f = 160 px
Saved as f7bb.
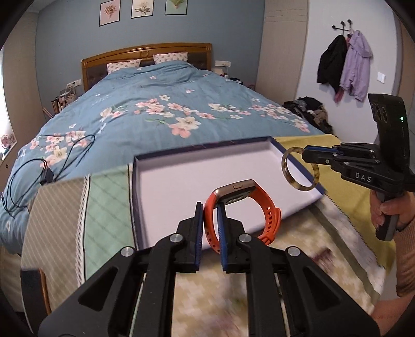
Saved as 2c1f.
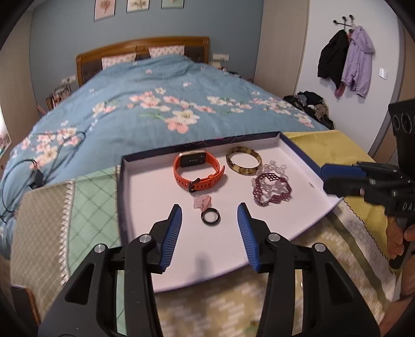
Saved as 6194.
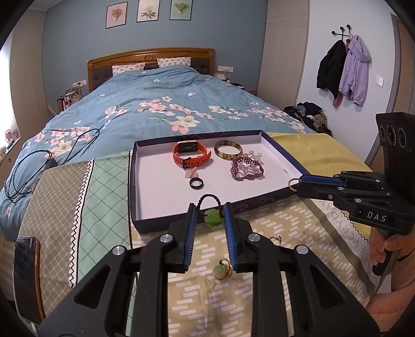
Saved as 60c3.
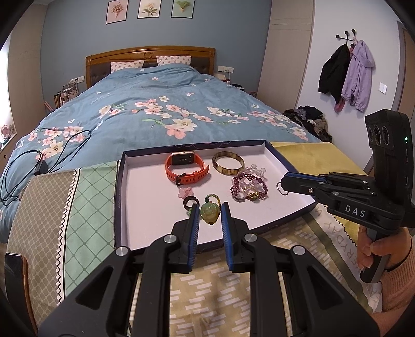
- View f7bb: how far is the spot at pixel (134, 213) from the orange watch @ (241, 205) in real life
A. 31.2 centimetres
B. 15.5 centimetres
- B. 15.5 centimetres
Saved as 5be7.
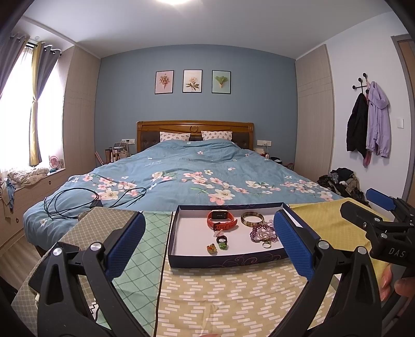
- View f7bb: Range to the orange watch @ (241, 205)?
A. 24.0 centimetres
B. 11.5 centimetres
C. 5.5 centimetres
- A. 24.0 centimetres
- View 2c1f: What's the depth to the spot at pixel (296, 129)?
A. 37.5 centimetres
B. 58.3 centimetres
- B. 58.3 centimetres
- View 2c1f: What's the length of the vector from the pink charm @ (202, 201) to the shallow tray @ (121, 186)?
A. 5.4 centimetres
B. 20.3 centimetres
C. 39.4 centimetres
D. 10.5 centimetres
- D. 10.5 centimetres
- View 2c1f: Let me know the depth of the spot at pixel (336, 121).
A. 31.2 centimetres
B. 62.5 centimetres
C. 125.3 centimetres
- C. 125.3 centimetres
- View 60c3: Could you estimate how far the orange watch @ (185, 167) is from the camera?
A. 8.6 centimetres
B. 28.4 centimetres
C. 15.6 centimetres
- B. 28.4 centimetres
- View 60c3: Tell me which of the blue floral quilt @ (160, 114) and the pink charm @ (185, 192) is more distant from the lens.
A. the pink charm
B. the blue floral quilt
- B. the blue floral quilt
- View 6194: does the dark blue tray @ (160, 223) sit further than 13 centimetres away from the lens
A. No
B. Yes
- B. Yes
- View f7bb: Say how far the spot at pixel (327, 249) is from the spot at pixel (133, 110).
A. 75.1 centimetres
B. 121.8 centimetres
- A. 75.1 centimetres
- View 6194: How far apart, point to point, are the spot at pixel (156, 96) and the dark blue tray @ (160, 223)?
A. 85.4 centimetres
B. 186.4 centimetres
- A. 85.4 centimetres
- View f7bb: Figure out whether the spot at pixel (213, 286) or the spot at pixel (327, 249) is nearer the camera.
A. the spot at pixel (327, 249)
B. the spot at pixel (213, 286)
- B. the spot at pixel (213, 286)
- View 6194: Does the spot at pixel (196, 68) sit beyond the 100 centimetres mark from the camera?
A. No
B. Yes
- B. Yes
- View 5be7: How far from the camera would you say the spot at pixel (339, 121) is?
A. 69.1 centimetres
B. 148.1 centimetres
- B. 148.1 centimetres
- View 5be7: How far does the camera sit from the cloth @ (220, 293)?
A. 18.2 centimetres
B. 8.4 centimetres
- A. 18.2 centimetres
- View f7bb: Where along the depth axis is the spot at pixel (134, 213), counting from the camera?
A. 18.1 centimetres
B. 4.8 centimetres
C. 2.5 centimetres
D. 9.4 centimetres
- A. 18.1 centimetres
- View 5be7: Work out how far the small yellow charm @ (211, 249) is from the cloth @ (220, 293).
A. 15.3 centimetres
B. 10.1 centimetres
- B. 10.1 centimetres
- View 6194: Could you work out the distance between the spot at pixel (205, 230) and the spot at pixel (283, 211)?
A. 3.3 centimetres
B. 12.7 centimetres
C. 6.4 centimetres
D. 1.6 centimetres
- B. 12.7 centimetres
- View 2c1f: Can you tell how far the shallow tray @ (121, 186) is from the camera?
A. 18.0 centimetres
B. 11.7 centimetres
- A. 18.0 centimetres
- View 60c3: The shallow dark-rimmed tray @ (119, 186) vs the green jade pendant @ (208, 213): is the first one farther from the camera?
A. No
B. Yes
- B. Yes
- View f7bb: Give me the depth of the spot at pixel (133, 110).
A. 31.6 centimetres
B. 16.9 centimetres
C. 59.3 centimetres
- C. 59.3 centimetres
